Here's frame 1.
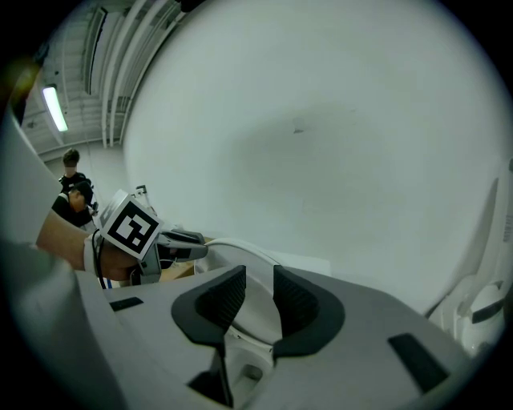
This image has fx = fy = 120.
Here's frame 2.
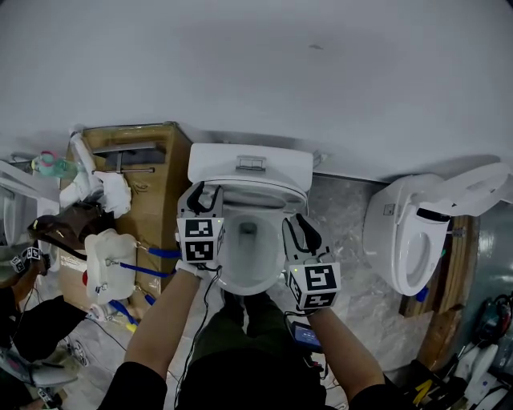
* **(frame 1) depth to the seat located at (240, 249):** 21.9 centimetres.
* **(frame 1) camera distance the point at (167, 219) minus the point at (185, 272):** 55.1 centimetres.
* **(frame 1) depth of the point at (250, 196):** 44.2 centimetres.
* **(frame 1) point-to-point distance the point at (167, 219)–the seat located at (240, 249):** 108.1 centimetres.
